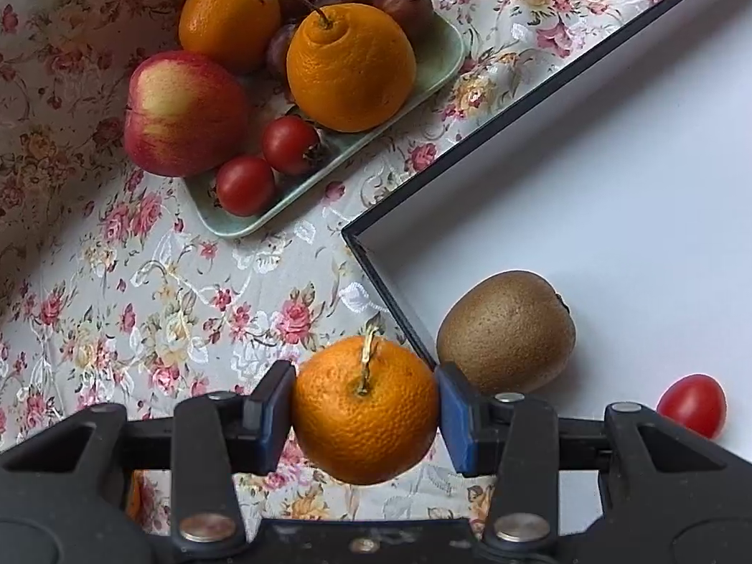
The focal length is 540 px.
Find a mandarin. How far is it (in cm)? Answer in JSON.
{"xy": [364, 407], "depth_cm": 11.8}
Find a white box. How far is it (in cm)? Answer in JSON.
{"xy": [641, 232], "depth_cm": 23.5}
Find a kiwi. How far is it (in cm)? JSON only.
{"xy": [506, 332], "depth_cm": 20.3}
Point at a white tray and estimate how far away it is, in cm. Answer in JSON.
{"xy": [677, 232], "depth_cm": 22.9}
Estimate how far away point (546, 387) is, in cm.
23.0
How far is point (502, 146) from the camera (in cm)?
25.1
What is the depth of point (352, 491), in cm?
24.4
